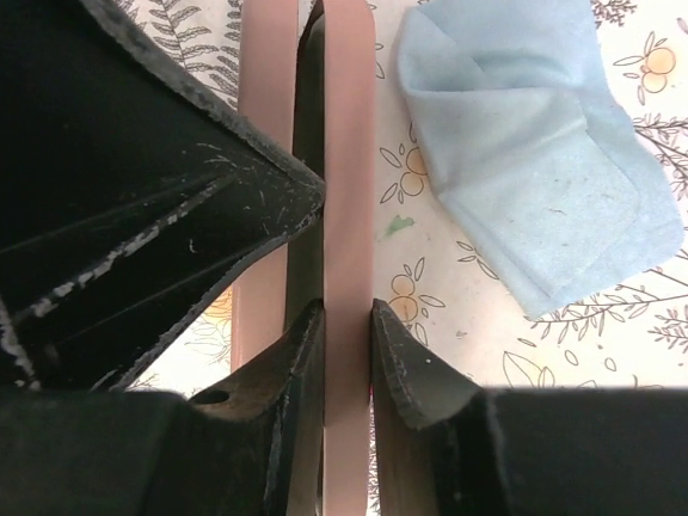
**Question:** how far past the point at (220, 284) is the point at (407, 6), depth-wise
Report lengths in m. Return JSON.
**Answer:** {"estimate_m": 0.078}

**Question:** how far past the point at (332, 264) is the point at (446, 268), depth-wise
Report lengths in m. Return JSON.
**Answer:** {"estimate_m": 0.064}

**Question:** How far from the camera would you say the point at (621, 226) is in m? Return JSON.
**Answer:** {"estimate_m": 0.179}

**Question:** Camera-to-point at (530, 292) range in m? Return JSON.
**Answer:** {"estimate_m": 0.187}

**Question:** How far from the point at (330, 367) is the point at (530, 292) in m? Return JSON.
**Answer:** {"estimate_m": 0.100}

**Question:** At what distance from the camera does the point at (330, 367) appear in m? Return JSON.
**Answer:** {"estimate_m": 0.129}

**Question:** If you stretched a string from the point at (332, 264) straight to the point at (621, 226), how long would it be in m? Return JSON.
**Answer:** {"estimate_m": 0.124}

